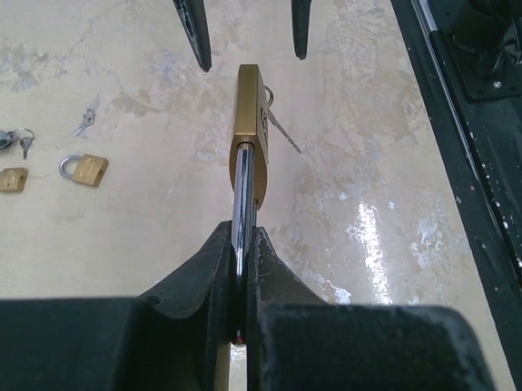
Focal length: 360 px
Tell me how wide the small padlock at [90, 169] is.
4 centimeters
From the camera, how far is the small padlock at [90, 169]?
43 centimeters
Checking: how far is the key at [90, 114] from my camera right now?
48 centimeters
